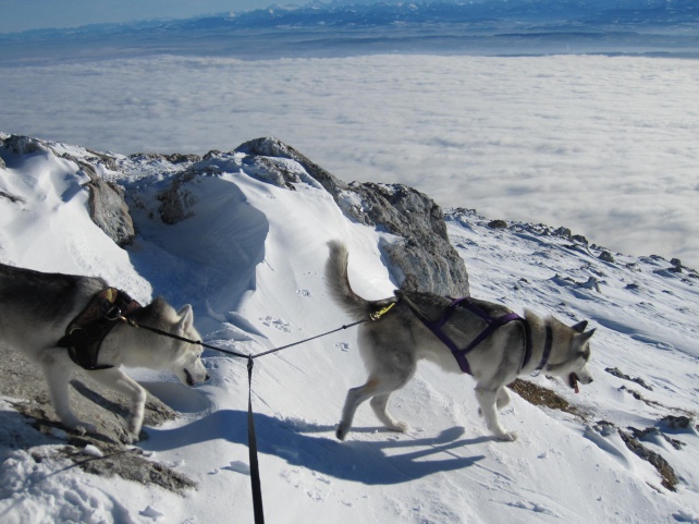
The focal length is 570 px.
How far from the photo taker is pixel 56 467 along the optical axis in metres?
3.71

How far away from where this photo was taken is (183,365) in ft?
16.4

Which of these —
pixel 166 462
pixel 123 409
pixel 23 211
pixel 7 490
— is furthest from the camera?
pixel 23 211

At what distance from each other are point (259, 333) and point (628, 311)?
27.6 m

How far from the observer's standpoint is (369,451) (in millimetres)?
5843

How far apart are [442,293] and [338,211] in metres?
2.72

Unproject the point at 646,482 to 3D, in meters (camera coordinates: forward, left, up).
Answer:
(6.80, -3.46, -2.58)

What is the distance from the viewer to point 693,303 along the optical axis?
35689 millimetres

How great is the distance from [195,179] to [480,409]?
7.31m

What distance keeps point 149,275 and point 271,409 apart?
4339 millimetres

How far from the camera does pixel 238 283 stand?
28.7 ft

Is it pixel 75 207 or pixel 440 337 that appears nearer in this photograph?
pixel 440 337

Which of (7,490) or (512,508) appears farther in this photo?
(512,508)

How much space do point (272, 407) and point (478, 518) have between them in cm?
229

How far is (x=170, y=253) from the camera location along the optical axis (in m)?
10.3

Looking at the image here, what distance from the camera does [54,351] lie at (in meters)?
4.29

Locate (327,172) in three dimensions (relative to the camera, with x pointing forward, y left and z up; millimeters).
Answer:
(12954, 514, 2018)

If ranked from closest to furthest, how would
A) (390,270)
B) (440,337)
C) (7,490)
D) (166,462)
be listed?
(7,490) < (166,462) < (440,337) < (390,270)

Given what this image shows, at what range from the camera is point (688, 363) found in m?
24.4

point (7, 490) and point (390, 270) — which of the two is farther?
point (390, 270)

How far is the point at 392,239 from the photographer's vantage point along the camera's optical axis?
1195 cm

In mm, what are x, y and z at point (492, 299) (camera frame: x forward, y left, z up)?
(22459, -5542, -1450)

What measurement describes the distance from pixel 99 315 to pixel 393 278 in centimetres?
721
